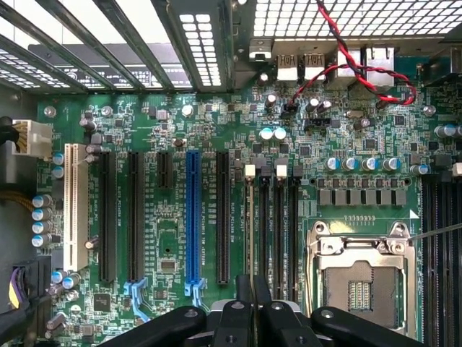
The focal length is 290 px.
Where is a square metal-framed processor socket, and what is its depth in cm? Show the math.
Position in the image: (361, 282)
Edge pixels: (306, 279), (414, 279)
Apparent size = 414 − 306 = 108 px
Actual size ≈ 7.7 cm
Distance from the camera = focal length × actual size / apparent size = 290 × 7.7 / 108 = 20.7 cm
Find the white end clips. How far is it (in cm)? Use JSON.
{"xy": [250, 171], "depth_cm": 18.4}
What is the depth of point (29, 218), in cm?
20.1
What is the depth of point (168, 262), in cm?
20.2
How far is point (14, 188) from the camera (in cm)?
19.1
